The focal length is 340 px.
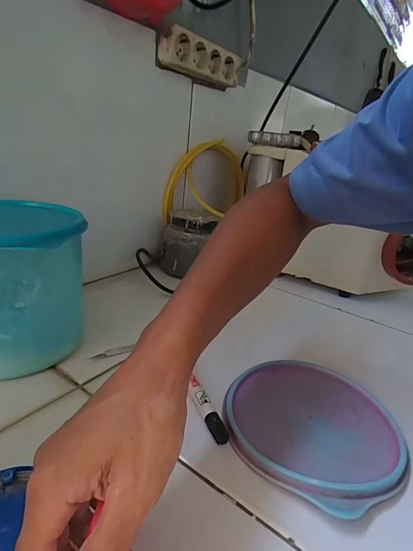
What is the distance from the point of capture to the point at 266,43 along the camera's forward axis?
74.6cm

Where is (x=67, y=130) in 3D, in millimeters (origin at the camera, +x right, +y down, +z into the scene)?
(-320, -333, 785)

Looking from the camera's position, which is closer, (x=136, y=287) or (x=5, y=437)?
(x=5, y=437)

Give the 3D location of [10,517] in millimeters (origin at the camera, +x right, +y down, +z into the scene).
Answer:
(-131, 162, 229)

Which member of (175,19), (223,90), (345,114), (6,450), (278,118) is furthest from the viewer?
(345,114)

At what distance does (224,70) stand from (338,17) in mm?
618

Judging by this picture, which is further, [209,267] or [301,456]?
[301,456]

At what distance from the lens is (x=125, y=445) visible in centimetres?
16.5

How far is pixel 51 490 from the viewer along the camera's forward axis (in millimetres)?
163

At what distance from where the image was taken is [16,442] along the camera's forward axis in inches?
11.29

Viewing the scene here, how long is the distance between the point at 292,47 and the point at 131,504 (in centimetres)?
103.9

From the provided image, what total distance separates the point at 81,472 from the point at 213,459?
0.156 metres

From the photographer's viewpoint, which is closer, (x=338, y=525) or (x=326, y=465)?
(x=338, y=525)

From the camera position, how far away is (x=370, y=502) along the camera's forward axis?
0.255 m

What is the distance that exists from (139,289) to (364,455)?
1.401 feet

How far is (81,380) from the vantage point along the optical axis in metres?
0.362

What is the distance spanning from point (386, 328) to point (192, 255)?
34.3 cm

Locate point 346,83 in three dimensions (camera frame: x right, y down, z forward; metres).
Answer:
(0.510, -0.699, 1.244)

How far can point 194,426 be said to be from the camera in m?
0.317

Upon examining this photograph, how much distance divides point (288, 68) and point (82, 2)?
2.042 feet

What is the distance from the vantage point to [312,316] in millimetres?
581

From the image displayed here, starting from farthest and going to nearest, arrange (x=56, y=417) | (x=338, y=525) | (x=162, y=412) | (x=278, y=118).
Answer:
(x=278, y=118), (x=56, y=417), (x=338, y=525), (x=162, y=412)

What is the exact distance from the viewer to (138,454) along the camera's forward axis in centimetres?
16.4
